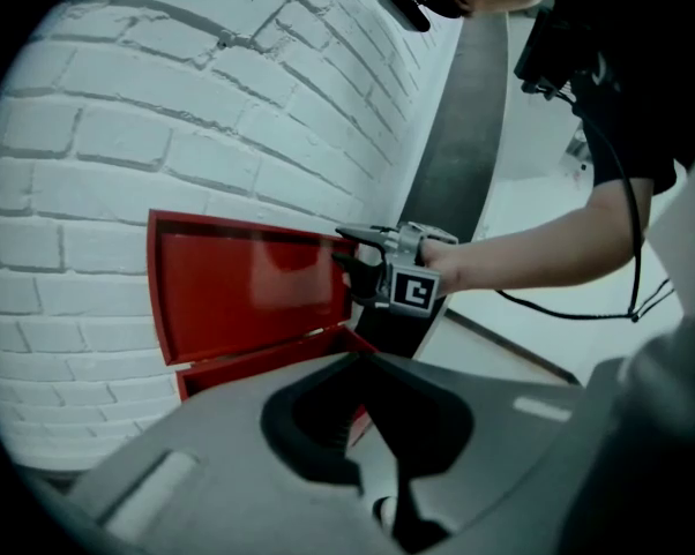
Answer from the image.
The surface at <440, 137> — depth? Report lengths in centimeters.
36.9 cm
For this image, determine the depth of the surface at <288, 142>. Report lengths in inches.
8.0 in
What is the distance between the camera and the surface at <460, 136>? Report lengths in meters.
0.337 m
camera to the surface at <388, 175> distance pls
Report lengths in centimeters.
39.8 cm
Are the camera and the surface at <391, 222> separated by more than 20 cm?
yes
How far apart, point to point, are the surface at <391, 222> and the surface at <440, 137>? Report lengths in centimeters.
28.7 cm
